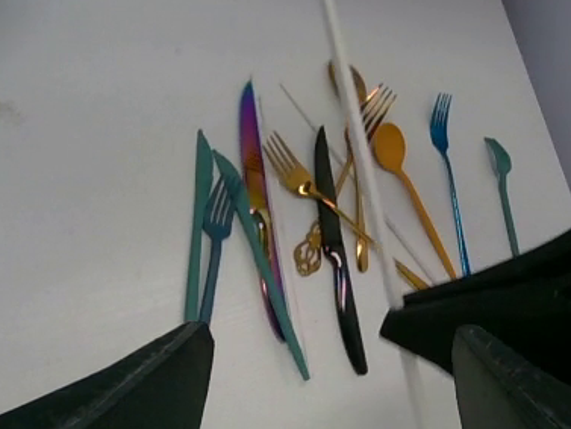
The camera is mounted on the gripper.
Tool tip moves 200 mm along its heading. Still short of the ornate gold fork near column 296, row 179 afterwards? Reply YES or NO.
YES
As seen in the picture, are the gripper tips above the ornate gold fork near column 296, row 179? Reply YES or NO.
NO
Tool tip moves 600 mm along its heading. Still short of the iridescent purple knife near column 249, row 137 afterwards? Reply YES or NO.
NO
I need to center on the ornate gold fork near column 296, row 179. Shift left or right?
left
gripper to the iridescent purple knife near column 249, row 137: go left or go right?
left
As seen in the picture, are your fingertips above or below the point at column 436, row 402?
above
